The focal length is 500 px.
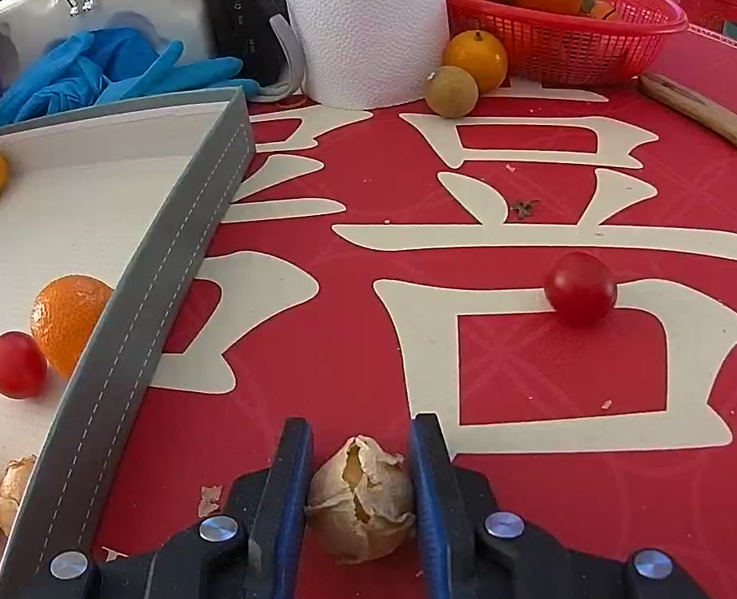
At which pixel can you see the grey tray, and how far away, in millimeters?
(177, 242), 161 millimeters

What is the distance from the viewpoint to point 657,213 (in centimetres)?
18.0

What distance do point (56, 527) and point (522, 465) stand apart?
121 millimetres

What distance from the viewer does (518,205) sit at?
0.187 m

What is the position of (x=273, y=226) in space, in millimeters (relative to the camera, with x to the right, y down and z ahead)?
(-37, -29, 192)

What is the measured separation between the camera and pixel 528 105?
0.786ft

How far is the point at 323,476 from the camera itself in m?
0.104

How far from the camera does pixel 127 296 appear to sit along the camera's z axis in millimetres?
132

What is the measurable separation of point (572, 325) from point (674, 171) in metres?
0.117

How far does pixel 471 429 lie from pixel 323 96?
0.193 meters

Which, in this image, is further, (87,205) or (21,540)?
(87,205)

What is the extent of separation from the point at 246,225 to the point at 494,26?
0.164m

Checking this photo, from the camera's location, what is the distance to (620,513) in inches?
4.31

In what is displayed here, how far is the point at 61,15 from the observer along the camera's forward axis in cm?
22.7

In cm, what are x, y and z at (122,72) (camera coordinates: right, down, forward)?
(-14.3, -13.3, 24.5)

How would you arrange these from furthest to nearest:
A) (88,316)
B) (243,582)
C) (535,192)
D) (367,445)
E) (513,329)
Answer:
(535,192)
(513,329)
(88,316)
(367,445)
(243,582)

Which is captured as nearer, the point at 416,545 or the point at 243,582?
the point at 243,582

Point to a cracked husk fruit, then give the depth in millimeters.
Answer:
(361, 510), 96 millimeters

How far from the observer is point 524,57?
0.238 meters
